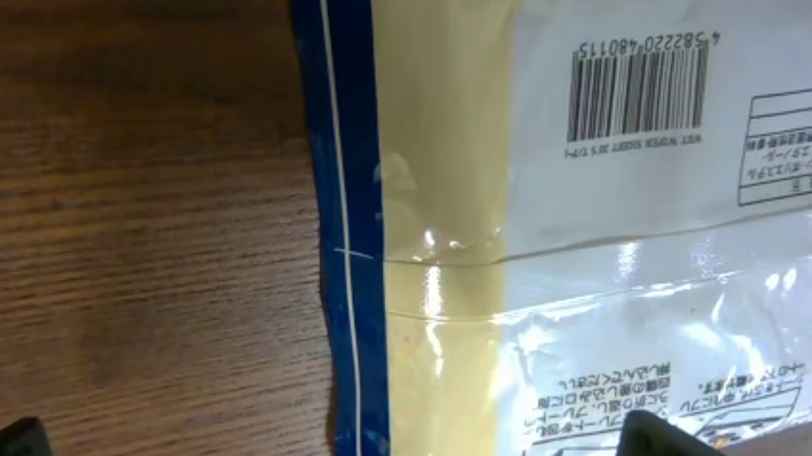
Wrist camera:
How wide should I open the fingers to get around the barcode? 1.3 centimetres or so.
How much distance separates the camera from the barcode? Approximately 10.1 centimetres.
